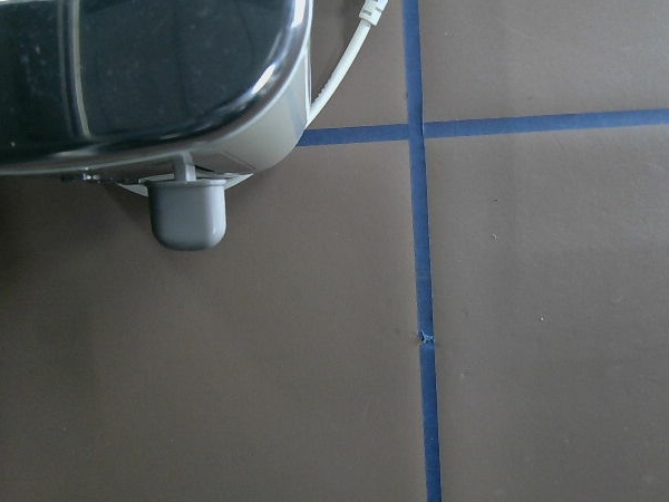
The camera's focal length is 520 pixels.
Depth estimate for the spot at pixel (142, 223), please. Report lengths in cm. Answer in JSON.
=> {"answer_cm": 32.4}
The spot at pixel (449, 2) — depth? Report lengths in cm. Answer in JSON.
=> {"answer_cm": 31.9}
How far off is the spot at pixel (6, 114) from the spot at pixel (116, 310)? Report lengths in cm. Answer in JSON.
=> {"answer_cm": 21.0}
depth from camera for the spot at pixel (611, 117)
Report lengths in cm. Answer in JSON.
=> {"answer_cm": 33.0}
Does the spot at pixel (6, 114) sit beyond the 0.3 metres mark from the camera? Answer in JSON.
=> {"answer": false}
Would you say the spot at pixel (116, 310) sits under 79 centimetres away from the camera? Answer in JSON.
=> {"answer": true}
